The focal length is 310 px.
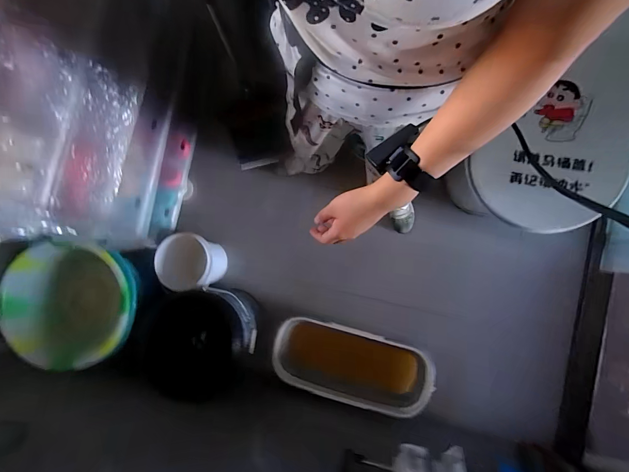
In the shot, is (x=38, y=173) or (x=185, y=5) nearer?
(x=38, y=173)

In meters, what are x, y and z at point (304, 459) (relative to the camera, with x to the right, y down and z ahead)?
(-0.033, 0.732, 1.024)

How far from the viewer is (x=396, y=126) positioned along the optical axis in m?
0.439

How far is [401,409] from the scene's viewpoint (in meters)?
1.026

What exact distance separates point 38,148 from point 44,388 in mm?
601

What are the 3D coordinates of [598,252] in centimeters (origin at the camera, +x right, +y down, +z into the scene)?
(99.3, 5.7, 109.3)

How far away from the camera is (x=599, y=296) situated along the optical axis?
1088 millimetres

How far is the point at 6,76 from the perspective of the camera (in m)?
0.601

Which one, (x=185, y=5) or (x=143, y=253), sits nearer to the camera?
(x=185, y=5)

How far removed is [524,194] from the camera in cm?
78.5

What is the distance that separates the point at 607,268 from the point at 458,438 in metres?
0.772

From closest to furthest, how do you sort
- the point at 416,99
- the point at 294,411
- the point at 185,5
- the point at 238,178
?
1. the point at 416,99
2. the point at 185,5
3. the point at 294,411
4. the point at 238,178

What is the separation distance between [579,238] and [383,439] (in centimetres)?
101.3

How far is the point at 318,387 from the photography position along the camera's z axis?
3.784 feet

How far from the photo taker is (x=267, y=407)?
1.118 m

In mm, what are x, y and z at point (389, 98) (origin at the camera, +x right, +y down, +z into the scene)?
(93, -171, 390)

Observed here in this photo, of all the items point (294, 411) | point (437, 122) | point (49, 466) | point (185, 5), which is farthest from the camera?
point (294, 411)

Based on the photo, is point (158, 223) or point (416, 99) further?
point (158, 223)

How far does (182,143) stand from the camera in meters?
1.209

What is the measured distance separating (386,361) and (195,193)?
0.990m

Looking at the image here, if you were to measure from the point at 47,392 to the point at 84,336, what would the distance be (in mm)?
204

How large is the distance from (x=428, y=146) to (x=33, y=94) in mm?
801

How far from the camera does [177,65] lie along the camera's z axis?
1.054 metres
